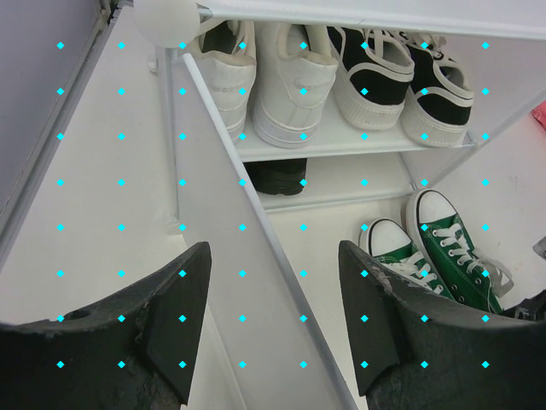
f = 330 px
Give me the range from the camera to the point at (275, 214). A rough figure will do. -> 0.51 m
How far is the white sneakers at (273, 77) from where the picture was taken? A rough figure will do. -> 0.31 m
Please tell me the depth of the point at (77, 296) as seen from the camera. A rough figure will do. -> 0.40 m
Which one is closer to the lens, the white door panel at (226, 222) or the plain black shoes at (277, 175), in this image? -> the white door panel
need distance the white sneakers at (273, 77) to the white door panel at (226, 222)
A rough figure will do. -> 0.18 m
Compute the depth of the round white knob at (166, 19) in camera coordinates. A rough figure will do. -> 0.17 m
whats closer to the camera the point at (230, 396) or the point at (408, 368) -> the point at (408, 368)
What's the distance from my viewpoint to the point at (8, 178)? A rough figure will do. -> 0.45 m
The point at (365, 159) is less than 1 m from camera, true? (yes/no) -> yes
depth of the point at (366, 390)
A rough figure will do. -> 0.10 m
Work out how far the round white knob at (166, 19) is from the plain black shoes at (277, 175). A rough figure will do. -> 0.31 m
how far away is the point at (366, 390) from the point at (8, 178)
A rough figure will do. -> 0.54 m
